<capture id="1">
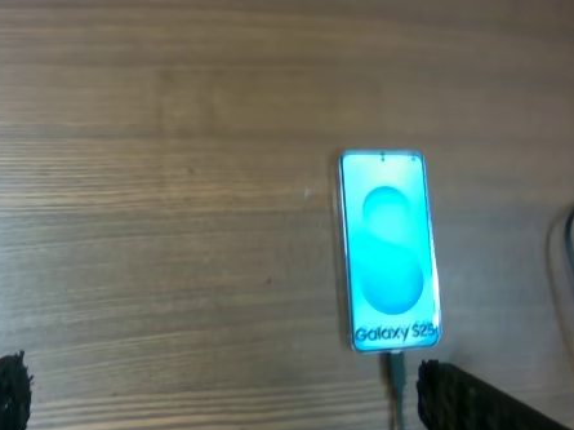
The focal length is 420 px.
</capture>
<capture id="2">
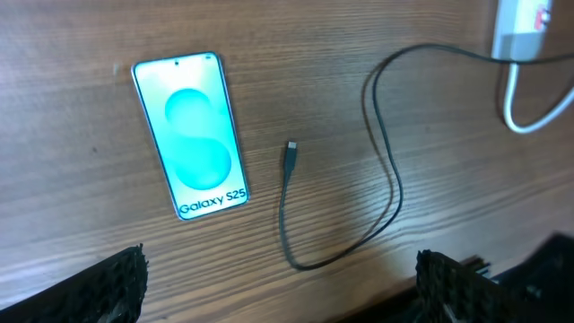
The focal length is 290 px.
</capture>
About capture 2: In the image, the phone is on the left.
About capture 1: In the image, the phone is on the right.
